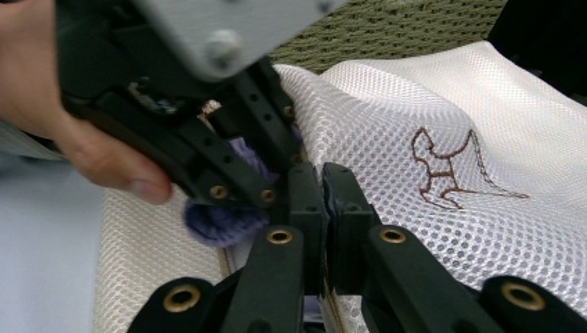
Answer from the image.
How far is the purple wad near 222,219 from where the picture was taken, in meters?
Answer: about 0.145 m
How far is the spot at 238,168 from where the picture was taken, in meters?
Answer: about 0.095 m
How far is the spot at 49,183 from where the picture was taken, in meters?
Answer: about 0.208 m
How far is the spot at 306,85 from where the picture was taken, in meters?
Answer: about 0.155 m
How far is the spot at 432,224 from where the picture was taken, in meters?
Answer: about 0.142 m
